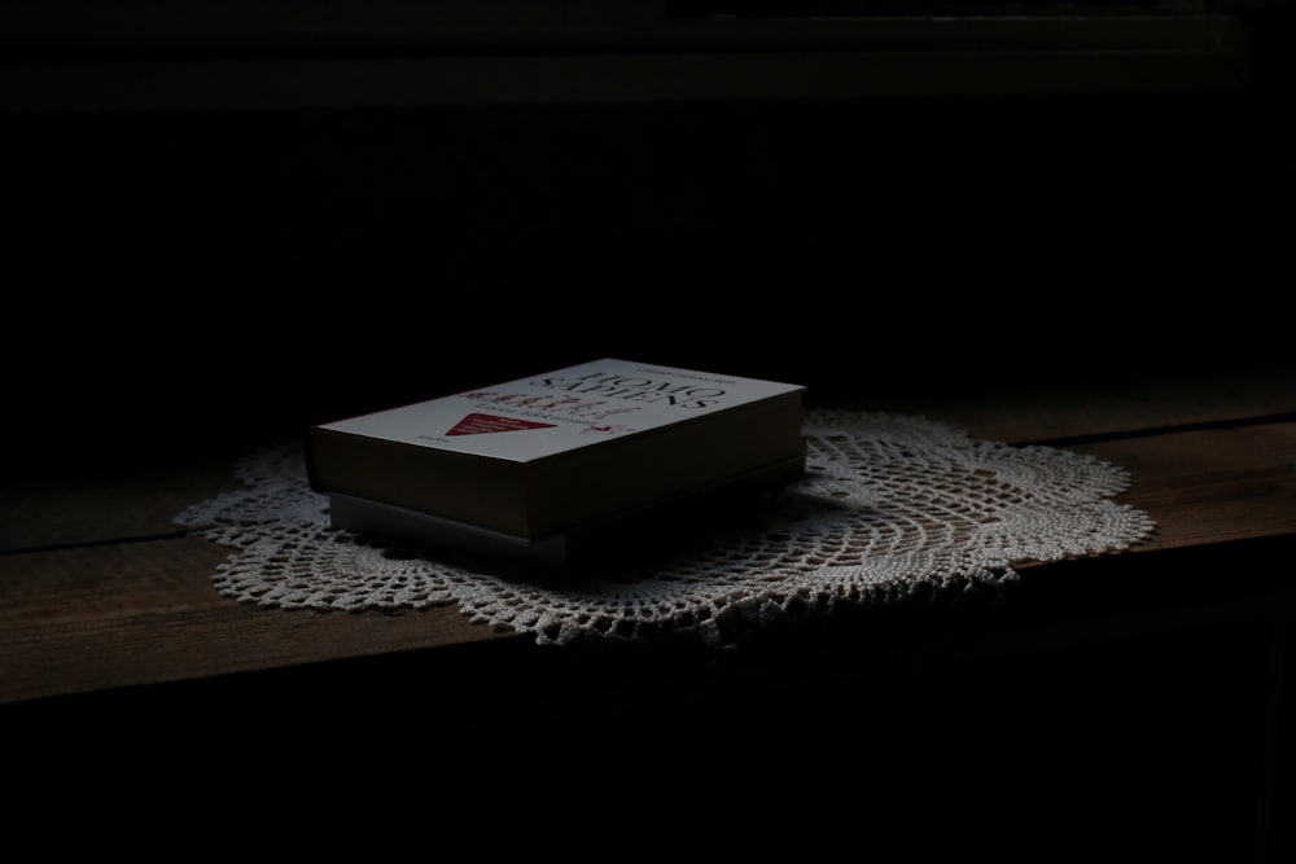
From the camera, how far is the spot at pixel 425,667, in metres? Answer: 0.796 m
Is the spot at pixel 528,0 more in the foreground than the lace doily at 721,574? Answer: no
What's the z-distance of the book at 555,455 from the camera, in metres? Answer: 0.850 m
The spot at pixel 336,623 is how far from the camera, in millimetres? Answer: 819 mm
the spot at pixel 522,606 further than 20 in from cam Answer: yes
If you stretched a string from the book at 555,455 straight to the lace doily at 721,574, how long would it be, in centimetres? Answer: 9.4 cm
